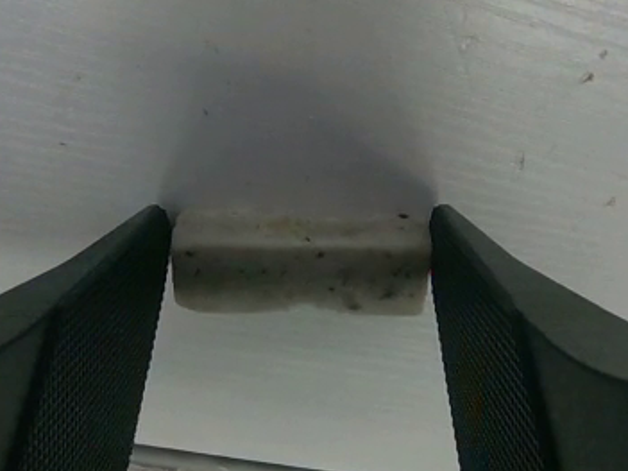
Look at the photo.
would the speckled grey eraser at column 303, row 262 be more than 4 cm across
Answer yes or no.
no
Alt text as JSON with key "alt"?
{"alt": "A speckled, greyish block between two dark, textured gripper fingers over a pale surface"}
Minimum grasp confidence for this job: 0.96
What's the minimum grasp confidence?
The minimum grasp confidence is 0.96.
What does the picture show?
Two dark gripper fingers with textured pads are on either side of a pale, speckled block above a light, slightly marked surface.
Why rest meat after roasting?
Resting lets the juices settle back through the meat, so less runs out when it is cut.
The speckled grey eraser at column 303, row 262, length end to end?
roughly 5.2 cm
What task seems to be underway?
Gripping a small block
